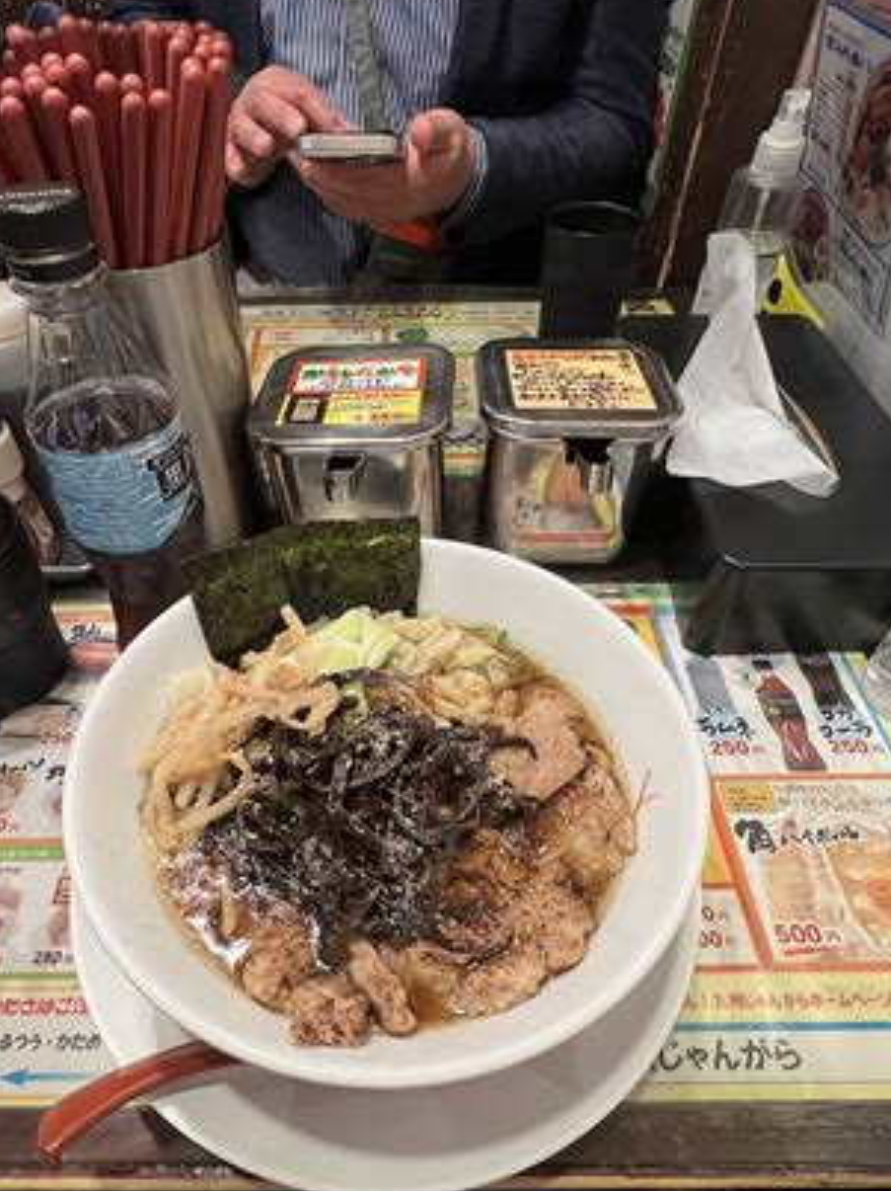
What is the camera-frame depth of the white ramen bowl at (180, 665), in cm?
40.3
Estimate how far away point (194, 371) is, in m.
0.52
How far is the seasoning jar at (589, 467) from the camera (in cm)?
53.6
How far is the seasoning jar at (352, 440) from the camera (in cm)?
53.0
